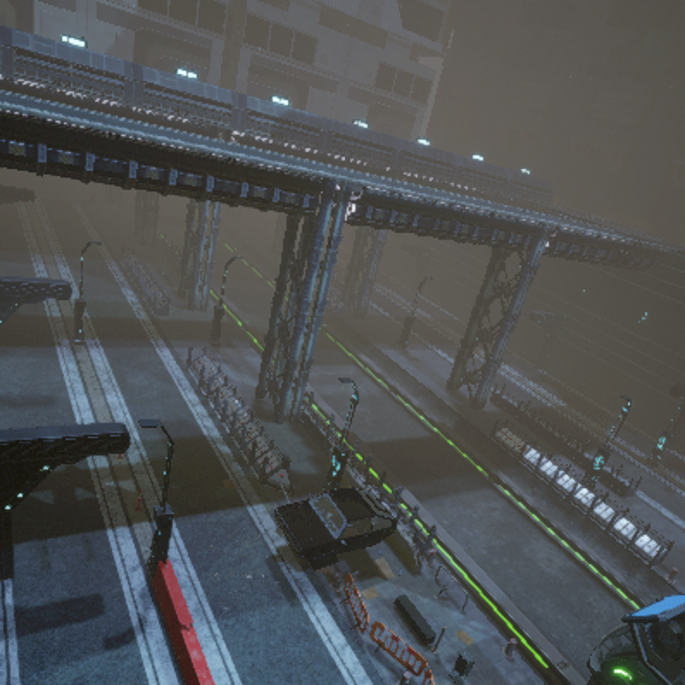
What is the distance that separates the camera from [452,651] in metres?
16.9

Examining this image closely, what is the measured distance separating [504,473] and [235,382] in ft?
52.0

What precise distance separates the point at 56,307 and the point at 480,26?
61136 millimetres

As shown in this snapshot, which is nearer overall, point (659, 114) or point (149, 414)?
point (149, 414)

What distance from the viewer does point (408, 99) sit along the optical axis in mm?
68955

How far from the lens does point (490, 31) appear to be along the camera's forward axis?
2780 inches

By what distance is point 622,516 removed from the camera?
25.5 m

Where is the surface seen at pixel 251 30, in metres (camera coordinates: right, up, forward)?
(-8.83, 30.23, 58.05)

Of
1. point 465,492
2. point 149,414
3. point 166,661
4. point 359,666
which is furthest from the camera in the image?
point 465,492

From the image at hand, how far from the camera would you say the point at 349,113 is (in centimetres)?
6623

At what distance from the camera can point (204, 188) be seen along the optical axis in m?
21.3

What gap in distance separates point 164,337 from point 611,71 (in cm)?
4913

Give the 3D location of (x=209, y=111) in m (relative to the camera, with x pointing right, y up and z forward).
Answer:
(-7.74, 13.36, 34.42)

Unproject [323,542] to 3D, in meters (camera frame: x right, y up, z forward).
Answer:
(-0.61, -6.67, 17.65)

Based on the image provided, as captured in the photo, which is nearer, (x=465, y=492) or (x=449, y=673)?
(x=449, y=673)

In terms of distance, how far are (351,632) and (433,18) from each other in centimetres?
6901

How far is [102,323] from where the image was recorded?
34.0 metres

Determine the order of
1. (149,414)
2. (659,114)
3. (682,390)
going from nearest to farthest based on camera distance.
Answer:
1. (149,414)
2. (682,390)
3. (659,114)

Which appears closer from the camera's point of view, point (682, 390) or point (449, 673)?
point (449, 673)

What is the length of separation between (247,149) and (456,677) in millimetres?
21515

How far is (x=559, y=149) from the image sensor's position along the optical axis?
63.1 m

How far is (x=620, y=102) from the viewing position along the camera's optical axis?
186 ft

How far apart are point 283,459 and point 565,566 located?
13.7 m
